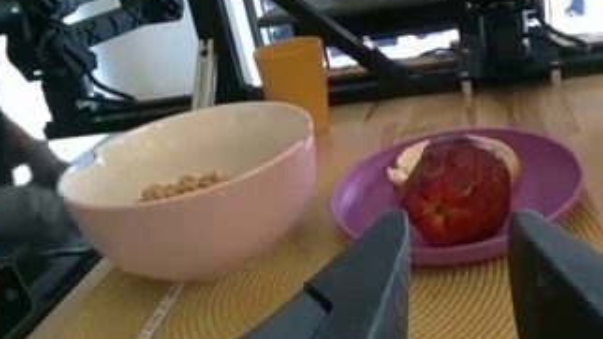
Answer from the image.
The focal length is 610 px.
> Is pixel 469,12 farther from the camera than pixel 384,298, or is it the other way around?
pixel 469,12
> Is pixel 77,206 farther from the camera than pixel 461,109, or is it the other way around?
pixel 461,109
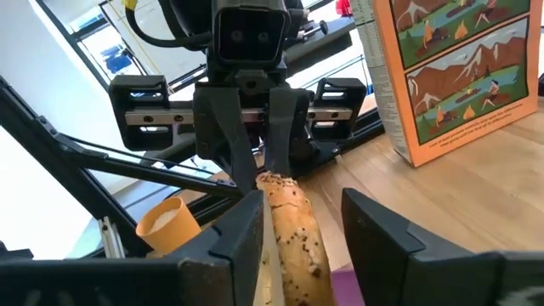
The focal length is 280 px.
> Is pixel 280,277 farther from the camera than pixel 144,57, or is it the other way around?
pixel 144,57
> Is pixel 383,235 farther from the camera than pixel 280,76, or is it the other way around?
pixel 280,76
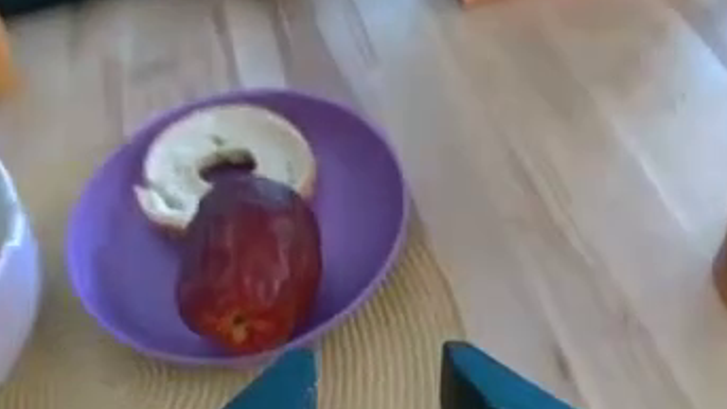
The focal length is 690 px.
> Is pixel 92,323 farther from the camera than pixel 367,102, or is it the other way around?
pixel 367,102
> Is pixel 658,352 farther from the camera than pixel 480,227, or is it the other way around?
pixel 480,227
